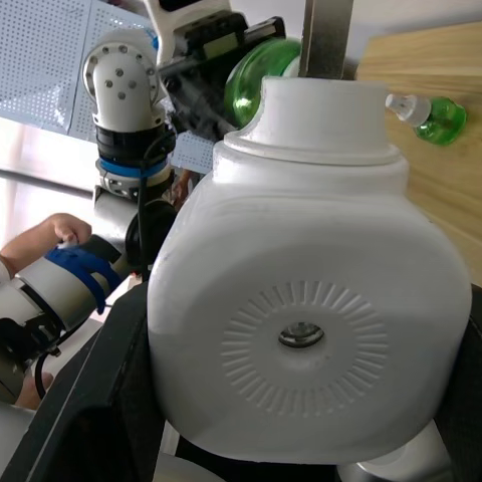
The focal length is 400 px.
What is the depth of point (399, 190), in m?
0.07
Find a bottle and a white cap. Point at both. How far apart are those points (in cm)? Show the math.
Bottle: pixel (438, 119), depth ≈ 39.0 cm
White cap: pixel (411, 109), depth ≈ 38.8 cm
Gap in the image plane ≈ 2.9 cm
Depth gap = 39.0 - 38.8 = 0.2 cm
Straight-line distance = √(gap in the image plane² + depth gap²) = √(2.9² + 0.2²) = 2.9 cm
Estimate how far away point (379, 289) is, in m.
0.07
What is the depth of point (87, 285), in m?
0.31
